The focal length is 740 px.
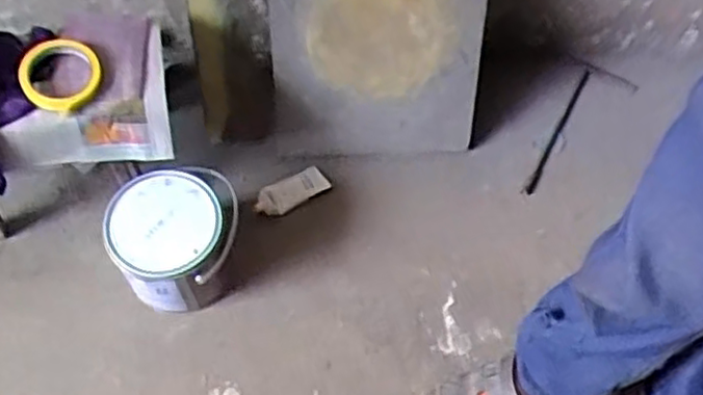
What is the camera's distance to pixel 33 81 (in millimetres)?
926

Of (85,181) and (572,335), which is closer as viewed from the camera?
(572,335)

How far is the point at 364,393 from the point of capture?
3.393 feet

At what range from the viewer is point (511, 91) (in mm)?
1236

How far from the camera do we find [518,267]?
3.764 ft

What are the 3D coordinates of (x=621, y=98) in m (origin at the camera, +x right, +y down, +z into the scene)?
(0.485, -0.179, 1.330)

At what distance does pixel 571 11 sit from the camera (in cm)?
123.2

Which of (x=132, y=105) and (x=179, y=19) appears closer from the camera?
(x=132, y=105)

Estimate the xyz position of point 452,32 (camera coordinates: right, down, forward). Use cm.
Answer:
(15.0, -24.4, 109.5)

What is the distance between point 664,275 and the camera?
645 millimetres

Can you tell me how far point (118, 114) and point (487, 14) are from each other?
551mm

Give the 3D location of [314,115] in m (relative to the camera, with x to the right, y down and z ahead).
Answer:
(-0.055, -0.122, 1.107)

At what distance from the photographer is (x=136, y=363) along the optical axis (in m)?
1.046

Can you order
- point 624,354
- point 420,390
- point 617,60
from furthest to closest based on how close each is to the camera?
point 617,60 → point 420,390 → point 624,354

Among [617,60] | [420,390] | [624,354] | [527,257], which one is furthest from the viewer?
[617,60]

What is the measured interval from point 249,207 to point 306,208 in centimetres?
9.8

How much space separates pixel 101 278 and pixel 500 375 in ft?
1.931

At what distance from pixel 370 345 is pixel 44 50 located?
59.2 centimetres

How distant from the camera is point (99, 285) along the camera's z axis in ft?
3.549

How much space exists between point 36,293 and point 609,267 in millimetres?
806

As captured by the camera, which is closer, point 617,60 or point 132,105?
point 132,105

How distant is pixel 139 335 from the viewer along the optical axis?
1.062m

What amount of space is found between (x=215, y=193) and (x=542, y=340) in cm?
46.5
